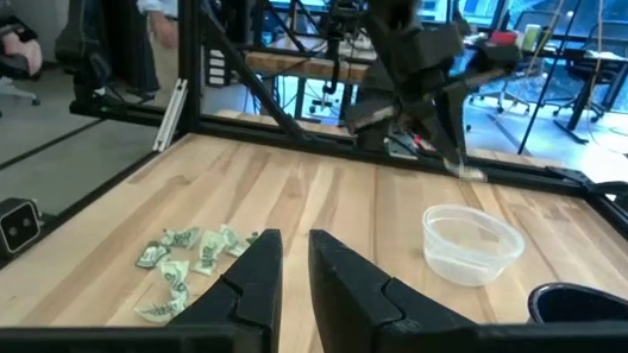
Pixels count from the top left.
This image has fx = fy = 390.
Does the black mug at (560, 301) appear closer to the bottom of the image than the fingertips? Yes.
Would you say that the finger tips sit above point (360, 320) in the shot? Yes.
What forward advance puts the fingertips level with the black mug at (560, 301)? Looks like 14.7cm.
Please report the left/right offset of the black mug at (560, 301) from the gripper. 21.4cm right to line up with the black mug at (560, 301).
